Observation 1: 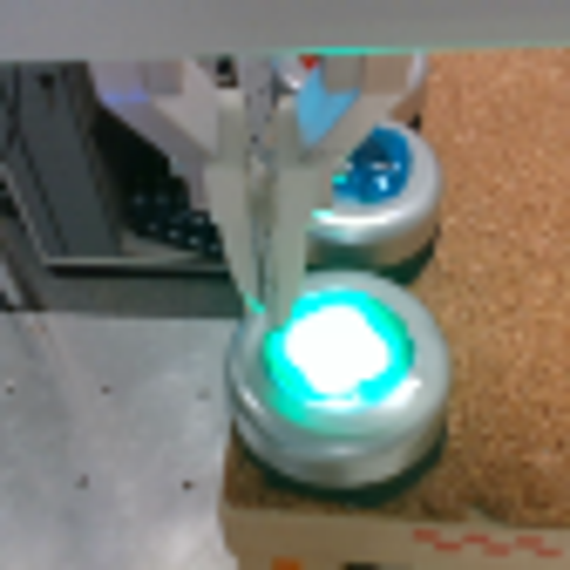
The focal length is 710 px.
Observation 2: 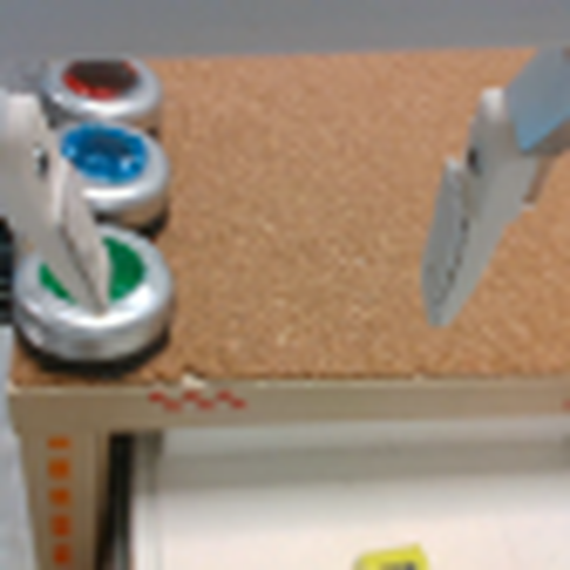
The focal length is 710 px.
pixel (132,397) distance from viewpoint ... 329mm
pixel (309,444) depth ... 443mm
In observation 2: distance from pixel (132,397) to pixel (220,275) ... 84mm
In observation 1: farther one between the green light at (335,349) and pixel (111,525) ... Pixel (111,525)
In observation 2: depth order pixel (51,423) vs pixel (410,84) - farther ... Pixel (410,84)
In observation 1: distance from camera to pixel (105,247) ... 1833mm
